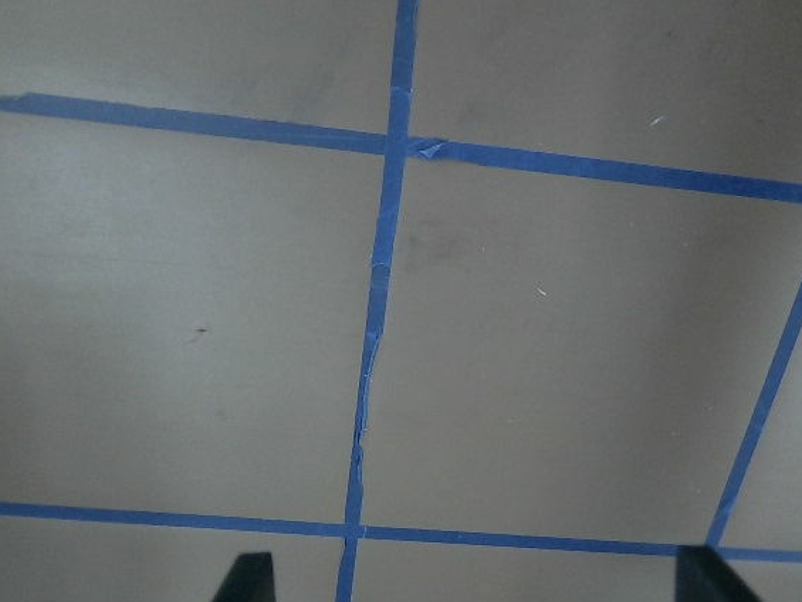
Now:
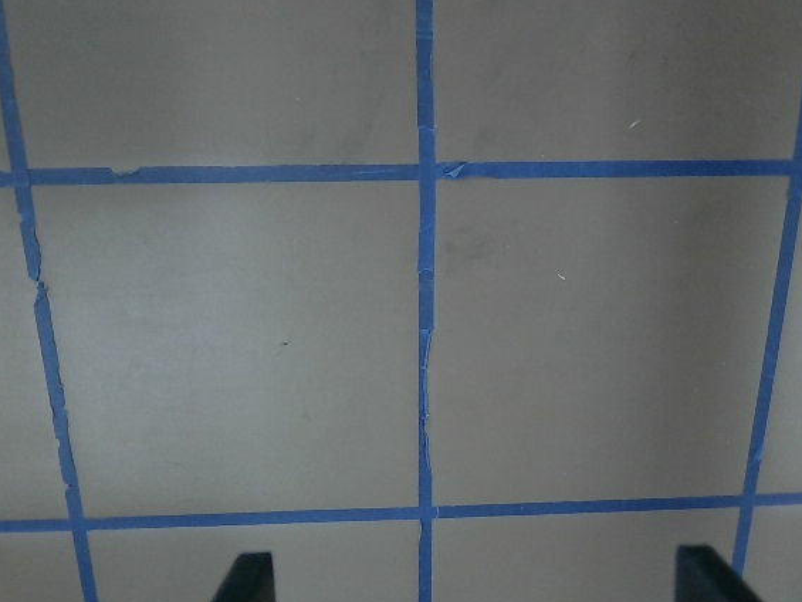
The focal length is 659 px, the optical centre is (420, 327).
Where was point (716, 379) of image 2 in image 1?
[698, 424]
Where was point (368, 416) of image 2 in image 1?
[295, 422]
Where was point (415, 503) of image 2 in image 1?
[340, 520]
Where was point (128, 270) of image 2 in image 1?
[9, 220]
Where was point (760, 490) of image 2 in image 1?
[723, 543]
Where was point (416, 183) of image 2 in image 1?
[381, 159]
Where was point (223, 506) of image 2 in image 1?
[117, 502]
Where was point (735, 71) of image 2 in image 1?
[790, 72]
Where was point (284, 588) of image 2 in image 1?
[183, 593]
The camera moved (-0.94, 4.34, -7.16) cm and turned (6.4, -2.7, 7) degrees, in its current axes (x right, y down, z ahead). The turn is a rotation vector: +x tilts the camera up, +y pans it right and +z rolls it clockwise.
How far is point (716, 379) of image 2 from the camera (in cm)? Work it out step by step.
Same point in image 1: (698, 424)
Lens distortion: small
Without the rotation = (698, 424) rotated by (-6.4, 2.7, -7) degrees = (756, 465)
Parallax in y = 465 − 379 = 86 px
Pixels from centre = 465 − 327 = 138 px
Depth = (focal length × move down − pixels from centre × move ahead) / parallax = (659 × 4.34 − 138 × (-7.16)) / 86 = (2860.06 − (-988.08)) / 86 = 3848.14 / 86 = 44.7 cm
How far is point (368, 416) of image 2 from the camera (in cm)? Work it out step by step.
Same point in image 1: (295, 422)
Lens distortion: small
Without the rotation = (295, 422) rotated by (-6.4, 2.7, -7) degrees = (341, 511)
Parallax in y = 511 − 416 = 95 px
Pixels from centre = 511 − 327 = 184 px
Depth = (focal length × move down − pixels from centre × move ahead) / parallax = (659 × 4.34 − 184 × (-7.16)) / 95 = (2860.06 − (-1317.44)) / 95 = 4177.5 / 95 = 44.0 cm
